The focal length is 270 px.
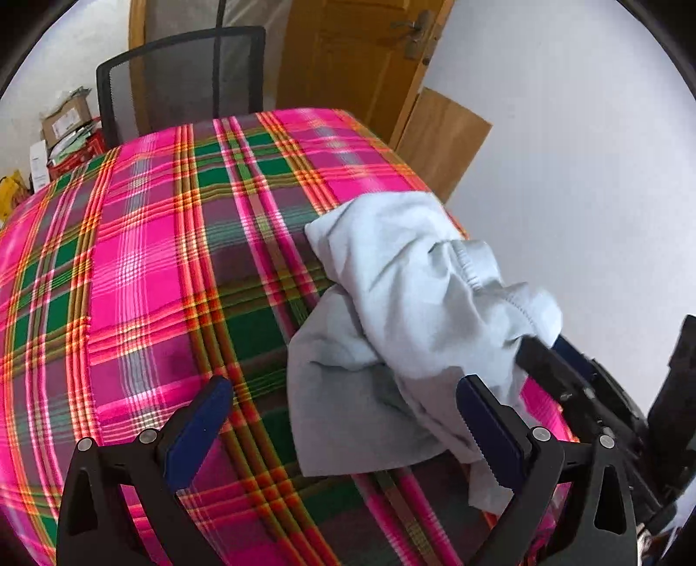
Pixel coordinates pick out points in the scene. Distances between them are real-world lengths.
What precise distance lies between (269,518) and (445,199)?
1.09 meters

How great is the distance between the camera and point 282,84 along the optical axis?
1.16 m

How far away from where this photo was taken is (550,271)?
0.72 metres

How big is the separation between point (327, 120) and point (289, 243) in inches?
11.77

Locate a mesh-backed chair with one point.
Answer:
[183, 83]

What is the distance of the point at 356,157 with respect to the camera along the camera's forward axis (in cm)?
34.1

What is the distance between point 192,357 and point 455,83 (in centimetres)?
105.9

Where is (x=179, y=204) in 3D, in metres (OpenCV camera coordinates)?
(-0.180, -0.101, 0.235)

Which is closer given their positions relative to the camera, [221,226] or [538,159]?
[221,226]

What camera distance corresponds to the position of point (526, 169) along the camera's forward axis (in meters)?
0.65

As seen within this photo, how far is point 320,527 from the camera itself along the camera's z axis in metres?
0.13

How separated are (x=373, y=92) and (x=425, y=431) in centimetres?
96.4

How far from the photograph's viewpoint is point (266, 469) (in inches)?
5.73

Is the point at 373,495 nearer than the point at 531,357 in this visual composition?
No

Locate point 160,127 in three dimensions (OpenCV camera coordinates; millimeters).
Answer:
(-947, -870, 903)

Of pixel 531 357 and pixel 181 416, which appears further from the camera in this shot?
pixel 531 357

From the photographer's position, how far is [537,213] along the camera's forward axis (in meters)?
0.69

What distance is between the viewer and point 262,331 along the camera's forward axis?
0.19 metres
